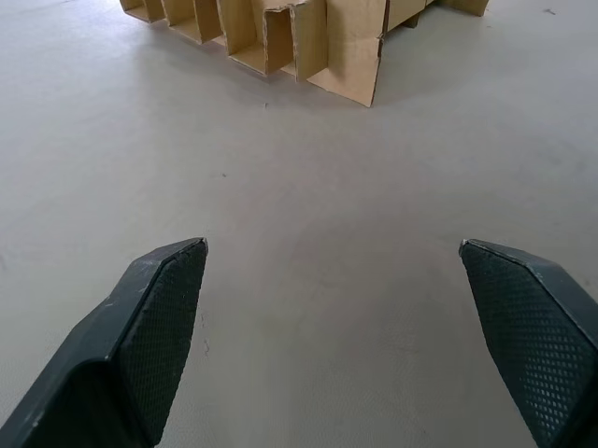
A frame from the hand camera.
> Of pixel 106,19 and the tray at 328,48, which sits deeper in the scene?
Pixel 106,19
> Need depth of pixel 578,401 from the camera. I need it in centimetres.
6.0 cm
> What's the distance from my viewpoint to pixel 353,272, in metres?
0.116 m
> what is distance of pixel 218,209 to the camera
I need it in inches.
5.3 in
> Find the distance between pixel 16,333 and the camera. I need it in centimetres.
10.3 cm
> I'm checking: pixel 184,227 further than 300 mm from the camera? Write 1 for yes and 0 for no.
0
